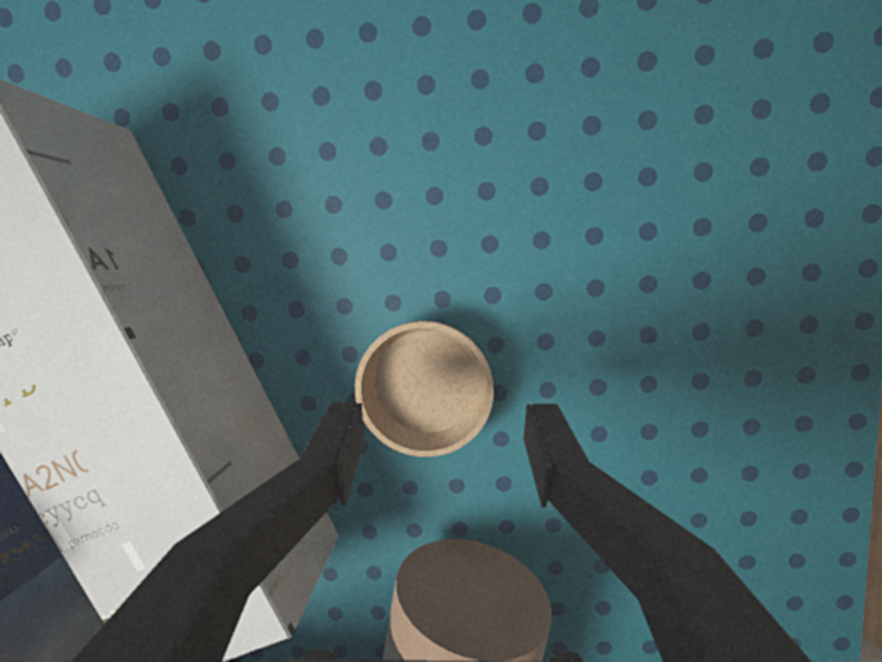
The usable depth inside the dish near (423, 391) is 12 millimeters.
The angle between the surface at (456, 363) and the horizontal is 0 degrees.
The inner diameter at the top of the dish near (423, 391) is 51 millimeters.
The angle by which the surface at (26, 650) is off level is 90 degrees.
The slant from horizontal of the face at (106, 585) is 0 degrees.
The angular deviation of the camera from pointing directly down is 9 degrees.
